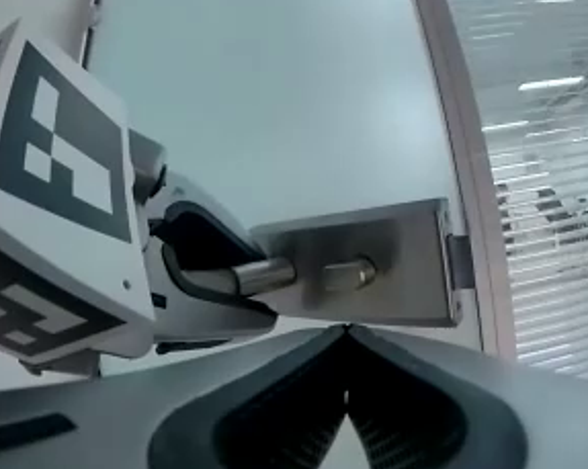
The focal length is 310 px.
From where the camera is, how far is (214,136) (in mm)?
634

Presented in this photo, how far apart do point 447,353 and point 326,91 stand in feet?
1.83

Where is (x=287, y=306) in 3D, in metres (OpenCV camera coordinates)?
(-0.005, 0.051, 0.226)

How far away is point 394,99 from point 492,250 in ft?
1.05

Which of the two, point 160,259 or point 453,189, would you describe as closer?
point 160,259

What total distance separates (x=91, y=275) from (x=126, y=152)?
57 mm

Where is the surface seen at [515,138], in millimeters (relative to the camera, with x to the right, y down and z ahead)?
(375, -154, 424)

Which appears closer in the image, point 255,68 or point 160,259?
point 160,259

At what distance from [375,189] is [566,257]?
36.3 cm

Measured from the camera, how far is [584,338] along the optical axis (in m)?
0.41

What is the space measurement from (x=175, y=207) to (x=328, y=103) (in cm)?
46.0

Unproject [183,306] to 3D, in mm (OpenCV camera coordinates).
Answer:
(-55, 37, 157)

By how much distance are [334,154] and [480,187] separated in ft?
0.87

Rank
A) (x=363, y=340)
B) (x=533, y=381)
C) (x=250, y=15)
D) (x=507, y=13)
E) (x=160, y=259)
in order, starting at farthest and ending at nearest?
(x=250, y=15) > (x=507, y=13) > (x=160, y=259) > (x=363, y=340) > (x=533, y=381)

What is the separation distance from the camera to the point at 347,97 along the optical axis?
0.54 metres

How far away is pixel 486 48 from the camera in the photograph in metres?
0.42

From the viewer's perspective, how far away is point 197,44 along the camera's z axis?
2.125 feet

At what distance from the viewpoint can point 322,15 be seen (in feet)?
1.77

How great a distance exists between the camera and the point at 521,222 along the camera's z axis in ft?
1.42

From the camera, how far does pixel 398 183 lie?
20.39 inches

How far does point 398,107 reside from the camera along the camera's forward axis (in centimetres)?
50.5

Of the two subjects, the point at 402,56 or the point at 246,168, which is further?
the point at 246,168

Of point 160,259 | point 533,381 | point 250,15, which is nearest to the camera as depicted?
point 533,381
